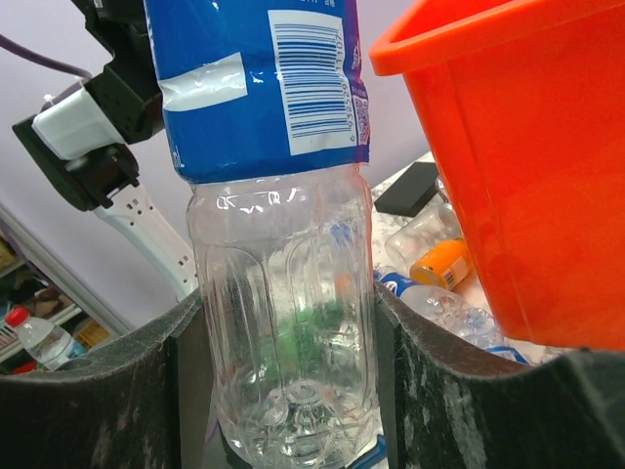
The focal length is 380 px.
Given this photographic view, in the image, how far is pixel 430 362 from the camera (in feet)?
0.228

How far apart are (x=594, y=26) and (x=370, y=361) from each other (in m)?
0.240

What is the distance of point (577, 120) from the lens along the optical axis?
0.264 metres

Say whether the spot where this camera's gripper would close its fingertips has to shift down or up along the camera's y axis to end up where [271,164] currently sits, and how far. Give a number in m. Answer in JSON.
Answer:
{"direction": "up", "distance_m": 0.038}

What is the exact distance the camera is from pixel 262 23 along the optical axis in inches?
3.59

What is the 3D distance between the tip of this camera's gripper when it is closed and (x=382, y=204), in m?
0.686

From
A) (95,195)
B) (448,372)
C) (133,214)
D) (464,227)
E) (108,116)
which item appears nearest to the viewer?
(448,372)

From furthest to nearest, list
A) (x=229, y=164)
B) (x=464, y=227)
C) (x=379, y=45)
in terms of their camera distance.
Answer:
(x=464, y=227)
(x=379, y=45)
(x=229, y=164)

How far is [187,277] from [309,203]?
49.3cm

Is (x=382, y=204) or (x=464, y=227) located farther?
(x=382, y=204)

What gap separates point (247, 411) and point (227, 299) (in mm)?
36

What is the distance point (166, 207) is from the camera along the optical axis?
818mm

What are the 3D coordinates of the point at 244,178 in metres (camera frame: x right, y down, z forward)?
(-0.018, -0.015, 0.099)

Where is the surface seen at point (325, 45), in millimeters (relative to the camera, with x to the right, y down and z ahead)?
(3, -50, 99)

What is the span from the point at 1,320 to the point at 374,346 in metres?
2.598

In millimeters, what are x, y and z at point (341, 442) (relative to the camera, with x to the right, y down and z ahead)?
(8, 65, 120)

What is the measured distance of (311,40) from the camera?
9.6cm

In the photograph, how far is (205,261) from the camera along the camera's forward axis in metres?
0.112

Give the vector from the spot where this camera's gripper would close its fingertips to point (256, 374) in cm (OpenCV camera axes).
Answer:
(-1.2, 2.1, -3.7)

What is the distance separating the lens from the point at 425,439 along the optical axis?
67mm

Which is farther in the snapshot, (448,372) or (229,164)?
(229,164)

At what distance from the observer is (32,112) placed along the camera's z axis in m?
0.660

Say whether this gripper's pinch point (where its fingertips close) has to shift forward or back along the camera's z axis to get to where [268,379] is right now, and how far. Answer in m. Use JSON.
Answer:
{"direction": "back", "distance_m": 0.037}

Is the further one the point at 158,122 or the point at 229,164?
the point at 158,122

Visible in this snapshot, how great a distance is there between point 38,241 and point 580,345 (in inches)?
35.31

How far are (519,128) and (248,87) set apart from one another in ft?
0.855

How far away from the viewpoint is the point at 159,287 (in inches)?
34.80
